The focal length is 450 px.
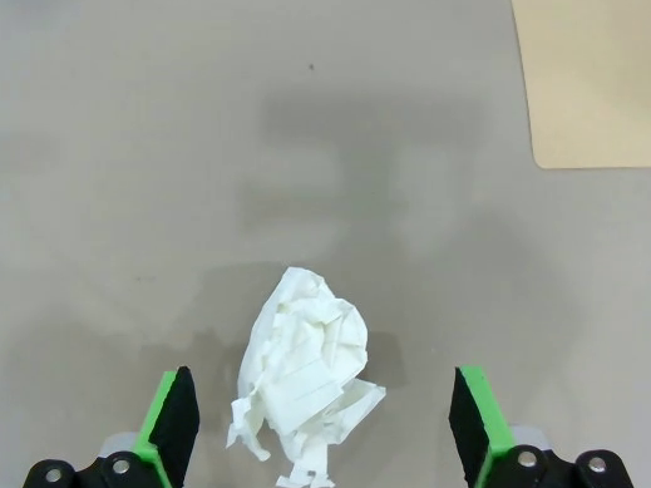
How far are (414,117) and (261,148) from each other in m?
0.056

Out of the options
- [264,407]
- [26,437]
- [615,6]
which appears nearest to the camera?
[264,407]

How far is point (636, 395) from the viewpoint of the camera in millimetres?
165

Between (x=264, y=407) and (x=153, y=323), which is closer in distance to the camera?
(x=264, y=407)

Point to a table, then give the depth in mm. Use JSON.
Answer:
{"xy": [119, 129], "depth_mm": 159}

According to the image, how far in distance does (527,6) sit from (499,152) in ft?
0.206

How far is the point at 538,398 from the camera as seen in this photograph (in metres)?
0.165

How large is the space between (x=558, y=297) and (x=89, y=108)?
0.199 meters

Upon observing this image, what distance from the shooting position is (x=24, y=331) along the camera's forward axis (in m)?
0.167

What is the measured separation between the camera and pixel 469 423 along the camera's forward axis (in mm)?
112

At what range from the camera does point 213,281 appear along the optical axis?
0.163m

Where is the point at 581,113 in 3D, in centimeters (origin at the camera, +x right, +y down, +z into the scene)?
(10.0, -5.2, 15.5)

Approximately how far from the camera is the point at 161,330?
0.542 feet

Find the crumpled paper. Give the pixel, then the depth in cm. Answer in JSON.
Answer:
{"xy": [304, 381], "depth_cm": 13.0}

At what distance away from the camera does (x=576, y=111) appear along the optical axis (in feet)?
0.508

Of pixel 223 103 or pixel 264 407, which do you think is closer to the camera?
pixel 264 407

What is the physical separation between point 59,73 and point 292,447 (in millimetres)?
168

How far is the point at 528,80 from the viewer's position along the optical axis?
0.506 feet

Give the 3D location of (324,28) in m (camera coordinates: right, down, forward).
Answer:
(-0.001, -0.079, 0.155)
